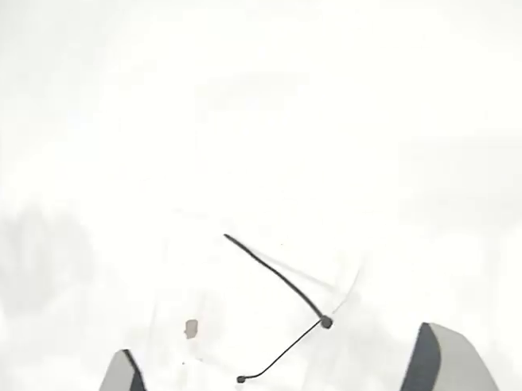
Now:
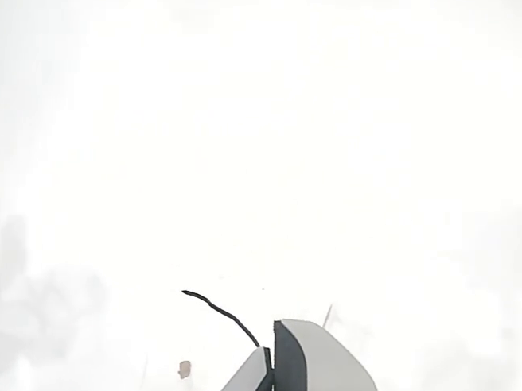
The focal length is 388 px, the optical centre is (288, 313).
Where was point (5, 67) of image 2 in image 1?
out of view
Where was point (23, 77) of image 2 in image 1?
out of view
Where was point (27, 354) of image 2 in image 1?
[5, 304]
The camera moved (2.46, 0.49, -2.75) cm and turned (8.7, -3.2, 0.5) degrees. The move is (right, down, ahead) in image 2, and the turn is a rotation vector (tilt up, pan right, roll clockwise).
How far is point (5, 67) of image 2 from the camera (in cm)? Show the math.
In image 1: out of view, so can't triangulate
Estimated depth: about 36.1 cm
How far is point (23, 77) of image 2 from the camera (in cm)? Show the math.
In image 1: out of view, so can't triangulate
Estimated depth: about 34.7 cm
